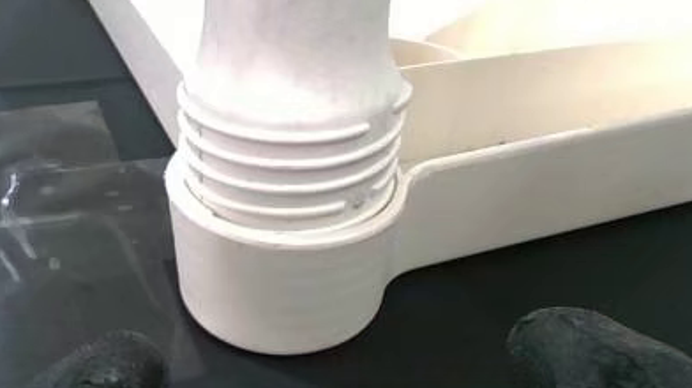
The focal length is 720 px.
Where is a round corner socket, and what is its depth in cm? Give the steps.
Pixel: (281, 293)
Endpoints: (176, 249), (392, 271)
Span in the image = sqrt((392 - 176)^2 + (271 - 249)^2) = 217 px
True span ≈ 5.8 cm
Depth = focal length * true span / span in the image = 720 * 5.8 / 217 = 19.2 cm
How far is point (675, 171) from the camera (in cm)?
23.6
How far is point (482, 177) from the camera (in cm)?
20.0
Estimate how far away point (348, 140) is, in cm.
15.4
